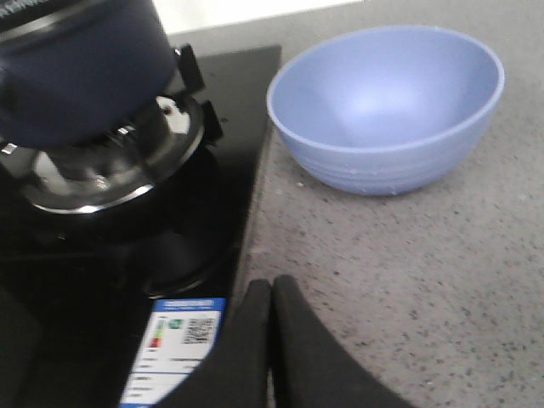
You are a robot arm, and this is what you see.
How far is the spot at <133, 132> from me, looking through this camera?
~32.6 centimetres.
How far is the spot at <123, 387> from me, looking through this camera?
~23.1 centimetres.
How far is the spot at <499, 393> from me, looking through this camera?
~19.7 centimetres.
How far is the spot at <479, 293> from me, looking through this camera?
~23.3 centimetres.
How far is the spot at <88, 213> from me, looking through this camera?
~34.6 centimetres.
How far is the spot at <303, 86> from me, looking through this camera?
~32.3 centimetres.
